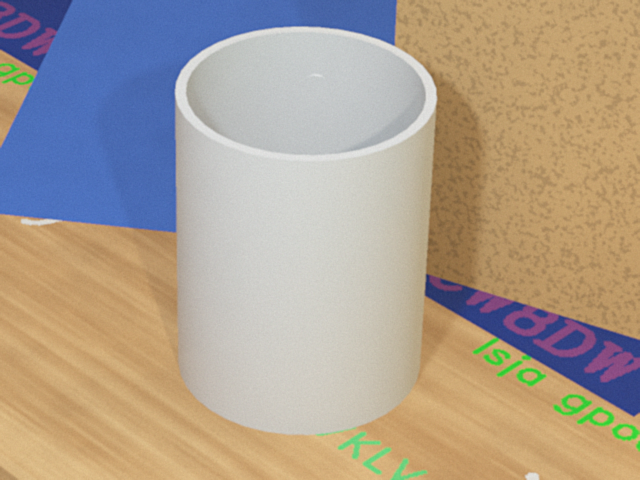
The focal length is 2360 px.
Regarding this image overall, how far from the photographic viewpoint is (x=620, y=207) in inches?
28.89

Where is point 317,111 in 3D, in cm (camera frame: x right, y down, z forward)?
(-0.1, -4.0, 73.3)

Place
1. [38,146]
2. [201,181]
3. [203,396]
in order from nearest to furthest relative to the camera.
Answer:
[201,181], [203,396], [38,146]

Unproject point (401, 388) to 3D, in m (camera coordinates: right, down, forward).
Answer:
(0.025, 0.045, 0.723)

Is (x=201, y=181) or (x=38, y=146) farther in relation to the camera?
(x=38, y=146)

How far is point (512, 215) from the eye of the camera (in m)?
0.755

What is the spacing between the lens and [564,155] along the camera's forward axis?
0.734 metres

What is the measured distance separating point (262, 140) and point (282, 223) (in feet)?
0.237

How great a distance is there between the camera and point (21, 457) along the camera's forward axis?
2.297ft

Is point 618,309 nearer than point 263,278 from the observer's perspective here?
No

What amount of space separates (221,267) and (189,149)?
0.119ft

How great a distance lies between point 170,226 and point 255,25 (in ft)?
0.469

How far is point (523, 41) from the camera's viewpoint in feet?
2.361

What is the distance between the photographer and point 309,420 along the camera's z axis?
0.709 metres

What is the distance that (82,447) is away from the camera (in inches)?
27.74

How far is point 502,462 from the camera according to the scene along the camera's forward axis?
27.71 inches

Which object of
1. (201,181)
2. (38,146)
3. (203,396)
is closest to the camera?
(201,181)

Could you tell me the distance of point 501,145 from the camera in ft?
2.438

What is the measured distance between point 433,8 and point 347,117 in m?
0.043

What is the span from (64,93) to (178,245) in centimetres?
18.0

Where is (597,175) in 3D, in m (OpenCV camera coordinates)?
(0.086, -0.020, 0.732)

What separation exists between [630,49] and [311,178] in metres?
0.111
